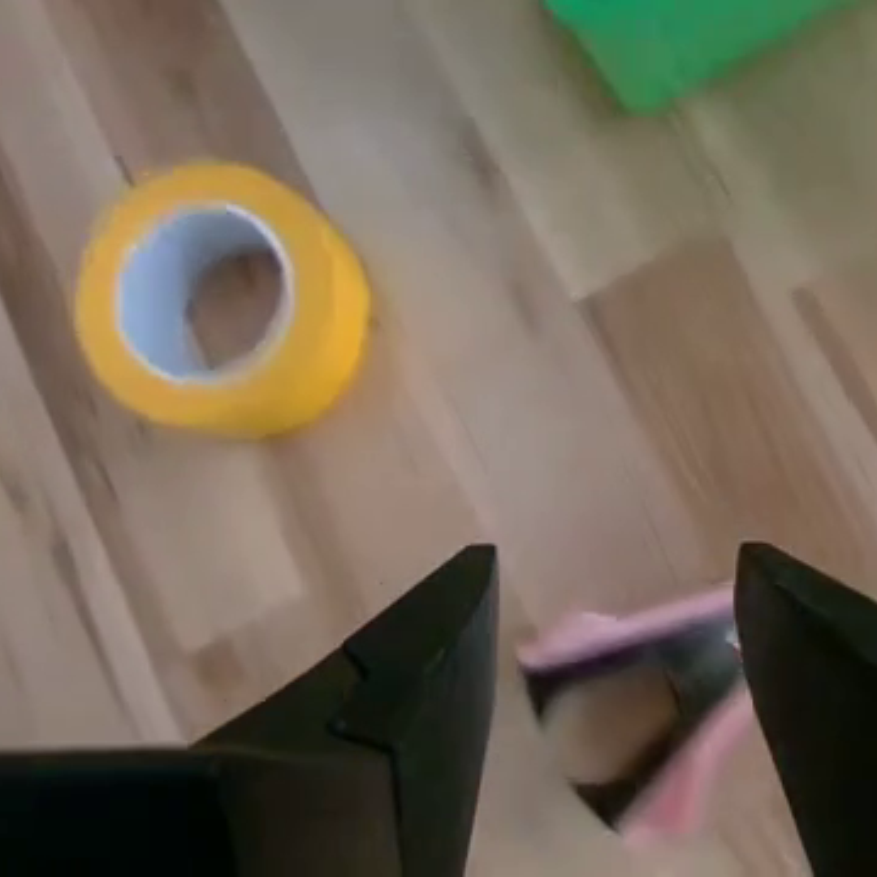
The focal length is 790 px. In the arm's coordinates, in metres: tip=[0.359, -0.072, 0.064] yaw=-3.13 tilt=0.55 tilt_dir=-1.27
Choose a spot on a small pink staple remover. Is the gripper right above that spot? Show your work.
Small pink staple remover: at (627, 697)
Going straight down, the gripper lands at: (658, 573)
Error right in the picture ≈ -0.006 m
Error up in the picture ≈ -0.026 m
Picture right, in the arm's axes = (cos(yaw), sin(yaw)) = (cos(-3.13), sin(-3.13)) = (-1.000, -0.012)
Picture up, in the arm's axes = (-sin(yaw), cos(yaw)) = (0.012, -1.000)
Move = error right × picture right + error up × picture up = -0.006 × (-1.000, -0.012) + (-0.026) × (0.012, -1.000) = (0.006, 0.026) m
Target = tip + move = (0.359, -0.072) + (0.006, 0.026) = (0.365, -0.046) m
Length of the move = √(0.006² + 0.026²) = 0.027 m
Lined up (within 0.02 m)? 0.027 ≥ 0.02, so no
